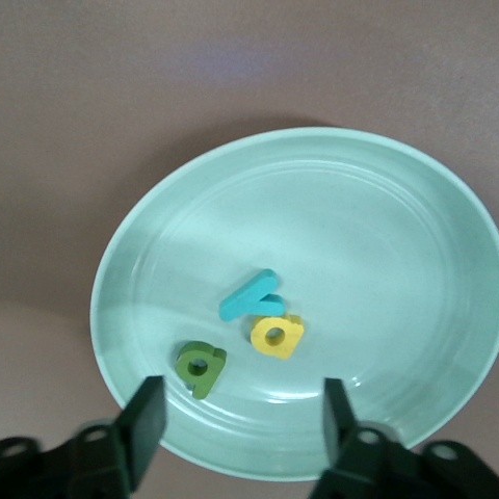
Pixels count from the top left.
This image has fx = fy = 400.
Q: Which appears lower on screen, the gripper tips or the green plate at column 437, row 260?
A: The gripper tips.
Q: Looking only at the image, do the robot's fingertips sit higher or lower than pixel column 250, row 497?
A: Higher.
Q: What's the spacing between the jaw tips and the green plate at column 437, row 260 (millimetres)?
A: ~114 mm.
